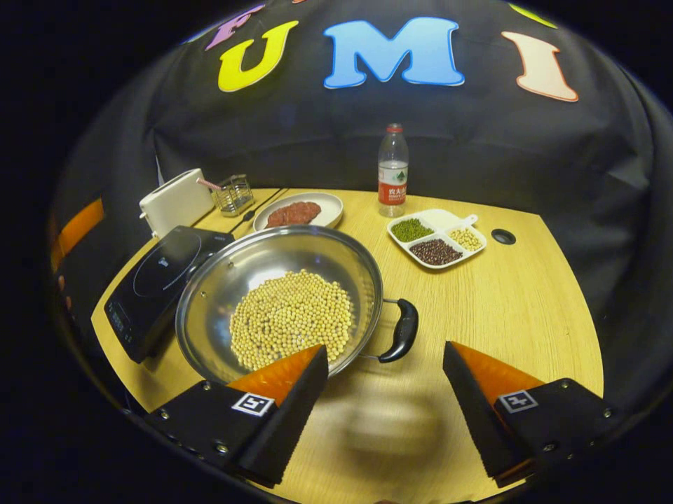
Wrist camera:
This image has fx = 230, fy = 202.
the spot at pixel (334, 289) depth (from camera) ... 30 centimetres
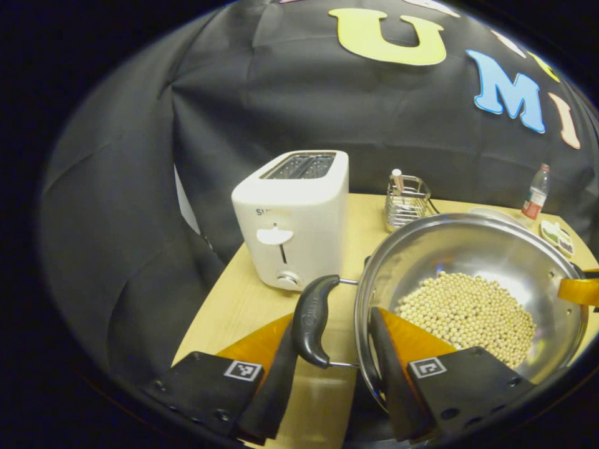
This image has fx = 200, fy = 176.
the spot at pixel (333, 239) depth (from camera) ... 22 centimetres
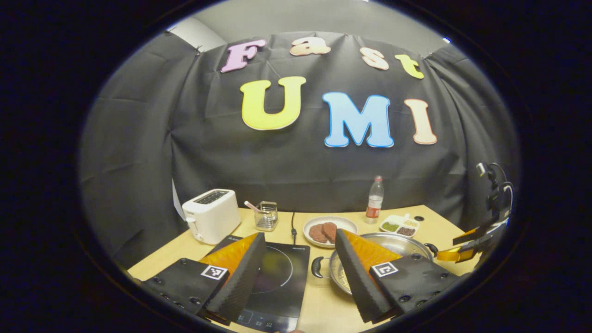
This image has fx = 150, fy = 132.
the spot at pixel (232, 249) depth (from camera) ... 10 centimetres
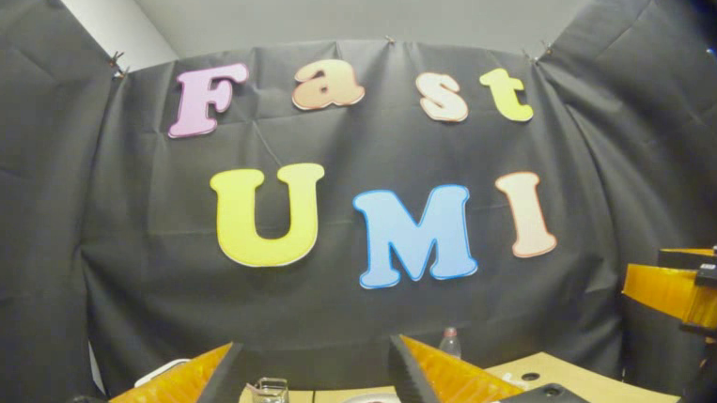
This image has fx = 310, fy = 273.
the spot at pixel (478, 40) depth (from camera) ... 239 centimetres
